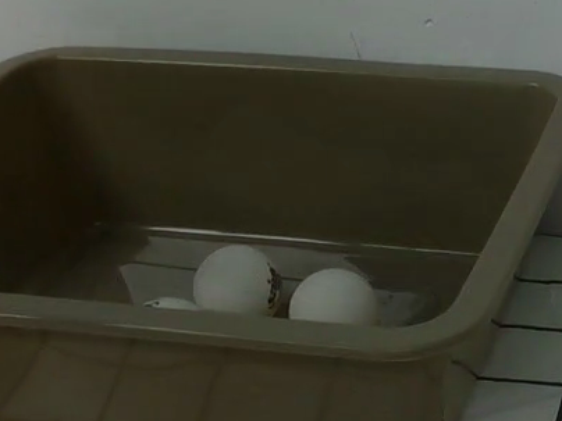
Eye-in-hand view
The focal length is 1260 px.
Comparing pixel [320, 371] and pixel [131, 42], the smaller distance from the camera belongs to pixel [320, 371].
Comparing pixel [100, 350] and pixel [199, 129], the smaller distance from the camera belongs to pixel [100, 350].
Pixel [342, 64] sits 62.0 cm from the camera.
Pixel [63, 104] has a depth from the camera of 67.8 cm.
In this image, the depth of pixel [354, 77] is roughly 61.2 cm.
